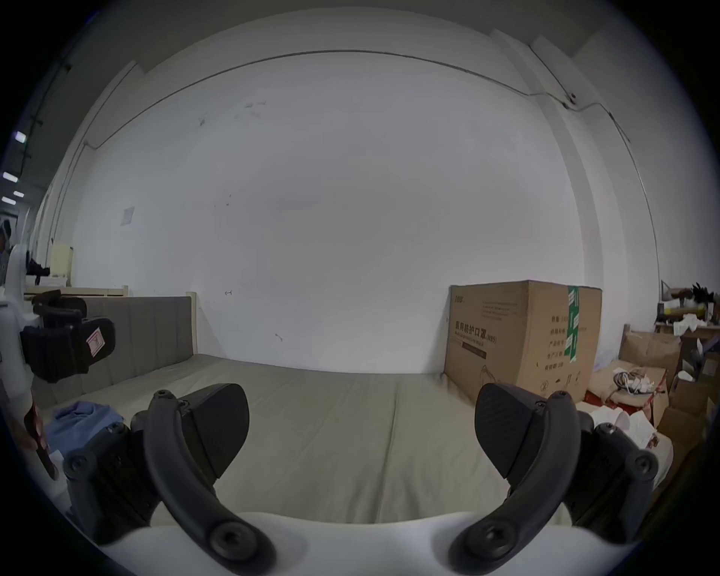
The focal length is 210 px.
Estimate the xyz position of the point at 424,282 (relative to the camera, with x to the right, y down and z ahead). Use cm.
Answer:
(34.6, -3.3, 111.0)

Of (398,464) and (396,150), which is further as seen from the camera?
(396,150)

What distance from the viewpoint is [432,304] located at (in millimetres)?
1110

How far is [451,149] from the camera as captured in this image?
112.0 cm

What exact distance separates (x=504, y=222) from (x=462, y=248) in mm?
391

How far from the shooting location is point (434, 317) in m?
1.110

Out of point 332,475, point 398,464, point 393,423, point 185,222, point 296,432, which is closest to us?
point 332,475

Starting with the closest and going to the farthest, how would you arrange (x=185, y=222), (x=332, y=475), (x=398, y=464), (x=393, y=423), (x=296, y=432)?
(x=332, y=475), (x=398, y=464), (x=296, y=432), (x=393, y=423), (x=185, y=222)

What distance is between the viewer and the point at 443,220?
43.86 inches

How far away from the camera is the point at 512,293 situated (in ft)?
1.928

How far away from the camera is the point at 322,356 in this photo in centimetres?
108.3

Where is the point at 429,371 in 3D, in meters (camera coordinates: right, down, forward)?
(0.390, 0.467, 1.100)

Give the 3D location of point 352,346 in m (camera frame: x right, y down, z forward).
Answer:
(-0.040, 0.306, 1.090)

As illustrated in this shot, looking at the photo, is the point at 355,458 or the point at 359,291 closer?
the point at 355,458

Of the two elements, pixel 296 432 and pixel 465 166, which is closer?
pixel 296 432

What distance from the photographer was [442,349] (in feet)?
3.632

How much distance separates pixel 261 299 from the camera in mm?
1081

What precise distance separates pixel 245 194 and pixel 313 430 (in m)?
1.263

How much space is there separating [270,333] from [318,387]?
0.425 meters

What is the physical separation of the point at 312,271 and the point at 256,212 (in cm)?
49.7

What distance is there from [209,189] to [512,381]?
184.7 centimetres

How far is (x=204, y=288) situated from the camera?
1.068 meters

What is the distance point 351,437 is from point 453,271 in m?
0.964
